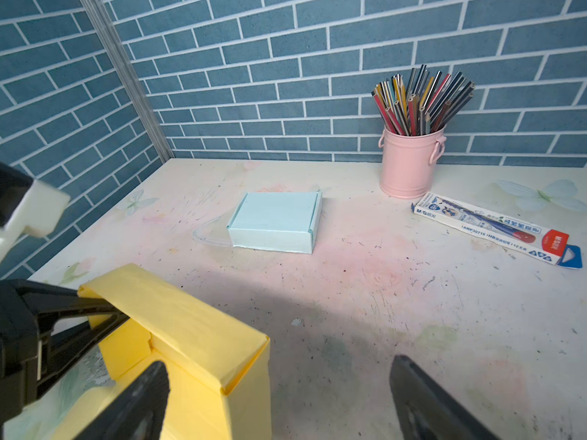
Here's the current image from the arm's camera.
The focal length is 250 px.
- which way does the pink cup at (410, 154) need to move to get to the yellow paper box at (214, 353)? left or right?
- Left
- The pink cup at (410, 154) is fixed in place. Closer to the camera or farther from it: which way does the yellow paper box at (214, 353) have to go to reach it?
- Farther
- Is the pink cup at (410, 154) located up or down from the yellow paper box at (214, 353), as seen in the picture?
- Up
